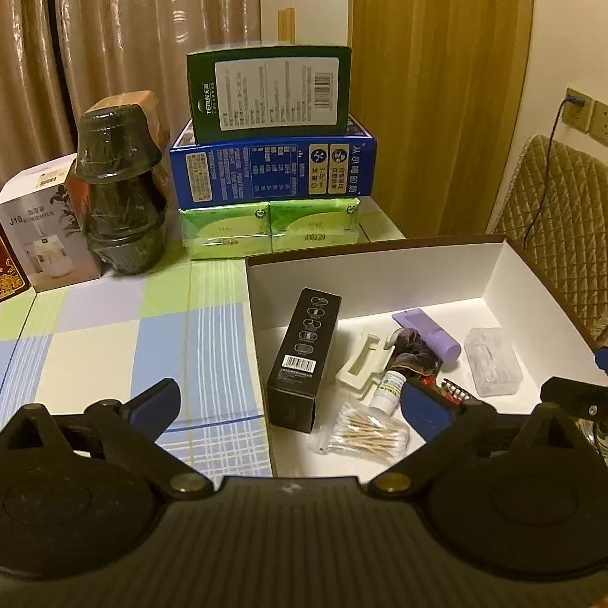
Q: In relation to the small white bottle located at (x=387, y=393), is the black carton located at (x=293, y=380) right or left in the image?
A: Left.
Q: Which horizontal direction does the white box located at (x=475, y=281) take toward the black carton located at (x=293, y=380) in this image, right or left?
A: Left.
Q: Is the black carton located at (x=293, y=380) less than 2 cm wide?
A: No.
Q: Which is it in the photo: is the white box located at (x=475, y=281) up or down from the small white bottle located at (x=387, y=393)?
A: Up.
Q: Up or down in the image: which way must the black carton located at (x=293, y=380) move to reach the white box located at (x=475, y=281)?
A: Up.
Q: If the black carton located at (x=293, y=380) were pushed to the white box located at (x=475, y=281), would it move closer to the viewer or farther from the viewer?
A: Farther.
